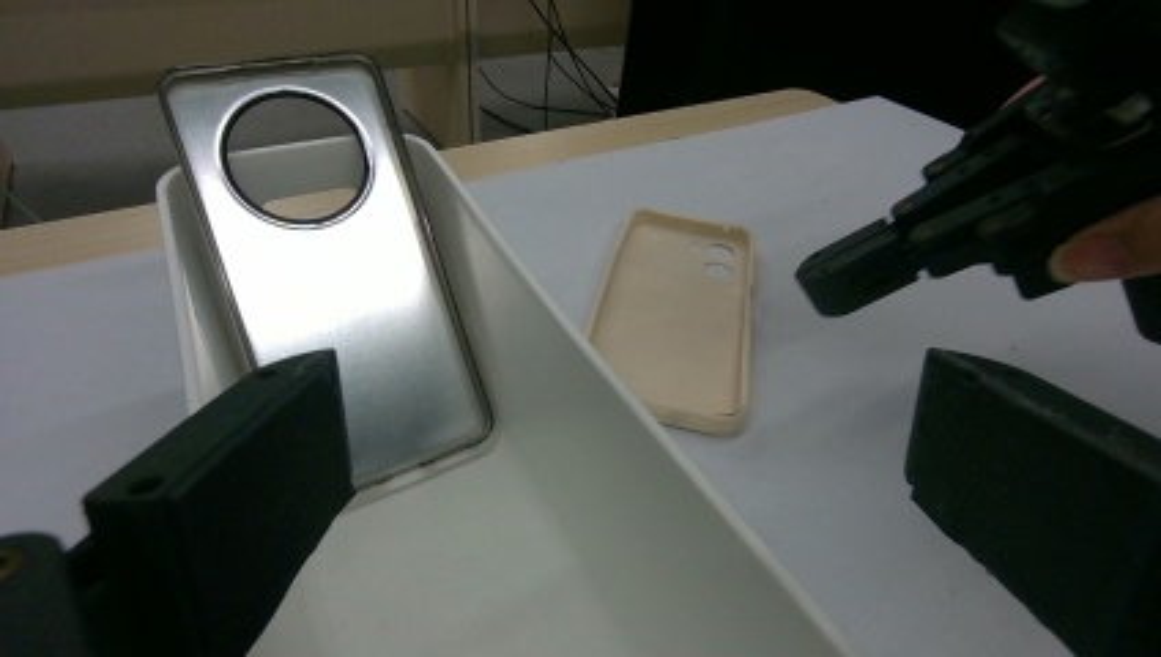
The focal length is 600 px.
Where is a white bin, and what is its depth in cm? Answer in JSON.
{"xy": [557, 546], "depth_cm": 21.4}
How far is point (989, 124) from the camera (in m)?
0.23
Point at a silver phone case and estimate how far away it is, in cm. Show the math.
Position in the image: (332, 280)
Edges: (262, 65), (393, 474)
Apparent span = sqrt((393 - 262)^2 + (474 - 65)^2) = 429 px
Actual span: about 16.5 cm
Distance from the camera = focal length * actual span / apparent span = 600 * 16.5 / 429 = 23.1 cm
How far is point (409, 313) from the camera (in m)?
0.24
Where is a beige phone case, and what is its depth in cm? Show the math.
Position in the image: (672, 310)
Edges: (596, 308), (749, 334)
Apparent span = sqrt((749 - 596)^2 + (334 - 308)^2) = 155 px
Actual span: about 8.3 cm
Distance from the camera = focal length * actual span / apparent span = 600 * 8.3 / 155 = 32.1 cm
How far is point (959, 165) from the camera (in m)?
0.23
